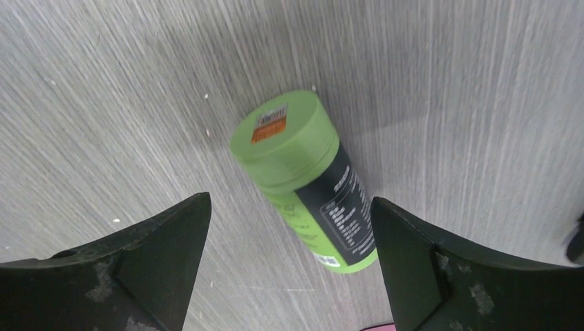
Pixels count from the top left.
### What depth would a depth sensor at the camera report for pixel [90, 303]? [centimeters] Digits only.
6.3

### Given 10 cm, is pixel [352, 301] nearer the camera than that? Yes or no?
no

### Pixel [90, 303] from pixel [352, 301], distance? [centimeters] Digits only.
28.2

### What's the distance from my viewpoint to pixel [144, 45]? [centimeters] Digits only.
13.9

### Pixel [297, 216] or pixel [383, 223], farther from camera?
pixel [297, 216]

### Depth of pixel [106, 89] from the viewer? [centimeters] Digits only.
14.8

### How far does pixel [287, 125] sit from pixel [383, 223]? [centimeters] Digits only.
5.9

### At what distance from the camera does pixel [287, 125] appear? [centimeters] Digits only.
13.4

